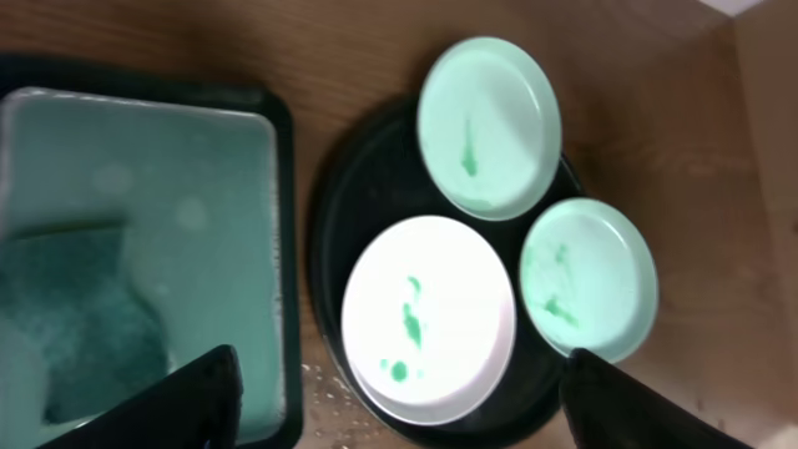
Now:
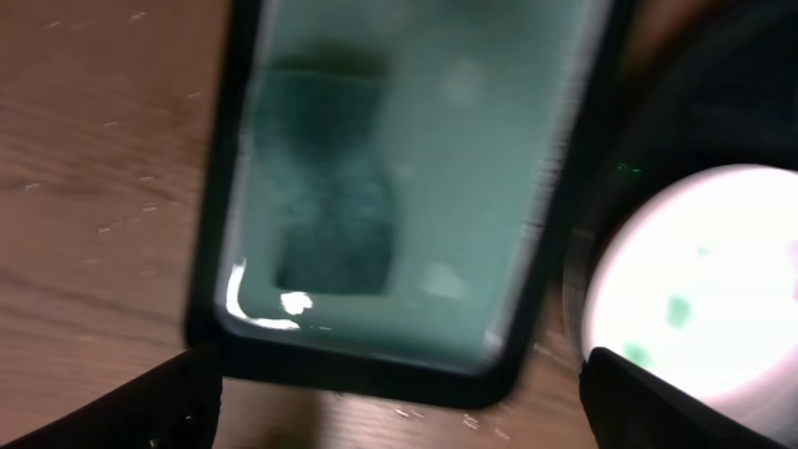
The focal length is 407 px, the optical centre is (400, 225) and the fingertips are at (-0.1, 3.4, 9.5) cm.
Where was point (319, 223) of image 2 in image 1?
[82, 350]
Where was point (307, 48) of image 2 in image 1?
[44, 217]
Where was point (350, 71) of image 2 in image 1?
[90, 226]
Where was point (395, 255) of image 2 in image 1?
[167, 355]
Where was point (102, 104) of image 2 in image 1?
out of view
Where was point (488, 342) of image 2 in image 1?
[278, 403]
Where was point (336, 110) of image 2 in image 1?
[81, 258]
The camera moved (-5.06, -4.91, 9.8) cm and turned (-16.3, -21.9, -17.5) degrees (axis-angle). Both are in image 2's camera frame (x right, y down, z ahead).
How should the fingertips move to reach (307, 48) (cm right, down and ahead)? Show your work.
Match in image 1: (44, 217)
Lens distortion: small, but there's too little parallax to triangulate reliably
Depth by eye ≈ 20.9 cm
Right of the camera = (x - centre x) * depth / focal length = (307 - 400) * 20.9 / 407 = -4.8 cm
Down from the camera = (y - centre y) * depth / focal length = (48 - 225) * 20.9 / 407 = -9.1 cm
Offset = (right, down, depth) - fingertips = (-4.8, -9.1, 20.9) - (-0.1, 3.4, 9.5) = (-4.7, -12.5, 11.4) cm
Is that point where the fingertips would close? no
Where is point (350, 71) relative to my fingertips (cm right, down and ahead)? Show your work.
Match in image 1: (90, 226)
Lens distortion: too large to triangulate
Depth by eye ≈ 21.4 cm
Right of the camera = (x - centre x) * depth / focal length = (350 - 400) * 21.4 / 407 = -2.6 cm
Down from the camera = (y - centre y) * depth / focal length = (71 - 225) * 21.4 / 407 = -8.1 cm
Offset = (right, down, depth) - fingertips = (-2.6, -8.1, 21.4) - (-0.1, 3.4, 9.5) = (-2.5, -11.5, 11.9) cm
Is that point where the fingertips would close? no
